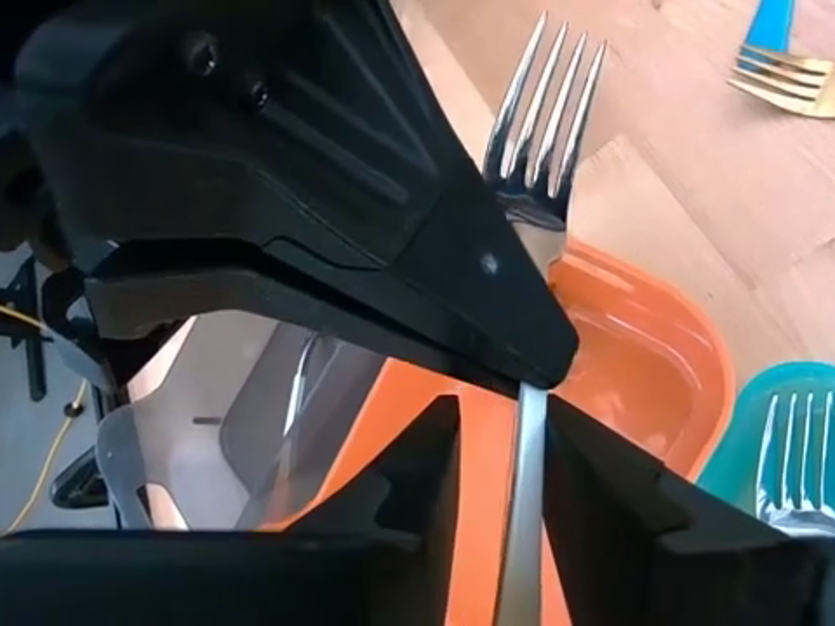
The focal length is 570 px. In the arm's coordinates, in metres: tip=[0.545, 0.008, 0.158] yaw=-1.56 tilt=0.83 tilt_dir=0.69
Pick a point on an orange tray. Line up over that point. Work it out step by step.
Orange tray: at (651, 383)
Where the gripper would land: (679, 444)
Offset right in the image ≈ -0.010 m
Offset up in the image ≈ 0.027 m
Image right, in the arm's axes = (cos(yaw), sin(yaw)) = (cos(-1.56), sin(-1.56)) = (0.011, -1.000)
Image up, in the arm's axes = (-sin(yaw), cos(yaw)) = (1.000, 0.011)
Move = offset right · image right + offset up · image up = -0.010 · (0.011, -1.000) + 0.027 · (1.000, 0.011) = (0.027, 0.010) m
New position = tip + move = (0.545, 0.008) + (0.027, 0.010) = (0.572, 0.018) m
Distance to move = √(0.027² + 0.010²) = 0.029 m
Lined up before the move (within 0.02 m)? 0.029 ≥ 0.02, so no
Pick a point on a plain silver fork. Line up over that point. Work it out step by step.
Plain silver fork: at (534, 197)
Where the gripper would land: (679, 444)
Offset right in the image ≈ 0.012 m, after correcting for the viewing angle (in raw pixels, the point is left of the landing spot)
Offset up in the image ≈ 0.043 m
Image right, in the arm's axes = (cos(yaw), sin(yaw)) = (cos(-1.56), sin(-1.56)) = (0.011, -1.000)
Image up, in the arm's axes = (-sin(yaw), cos(yaw)) = (1.000, 0.011)
Move = offset right · image right + offset up · image up = 0.012 · (0.011, -1.000) + 0.043 · (1.000, 0.011) = (0.043, -0.012) m
New position = tip + move = (0.545, 0.008) + (0.043, -0.012) = (0.588, -0.004) m
Distance to move = √(0.043² + (-0.012)²) = 0.045 m
Lined up before the move (within 0.02 m)? 0.045 ≥ 0.02, so no
